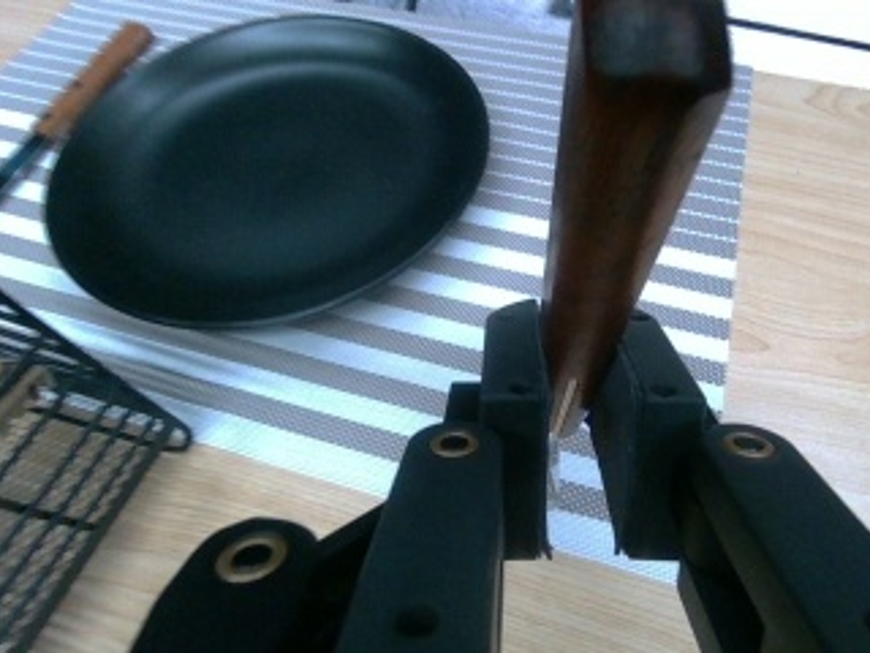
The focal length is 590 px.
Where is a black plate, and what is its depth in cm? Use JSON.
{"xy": [270, 167], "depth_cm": 30.7}
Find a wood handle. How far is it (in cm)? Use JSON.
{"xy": [651, 63], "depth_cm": 4.3}
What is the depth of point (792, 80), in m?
0.35
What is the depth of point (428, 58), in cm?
32.5
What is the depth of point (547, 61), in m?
0.36
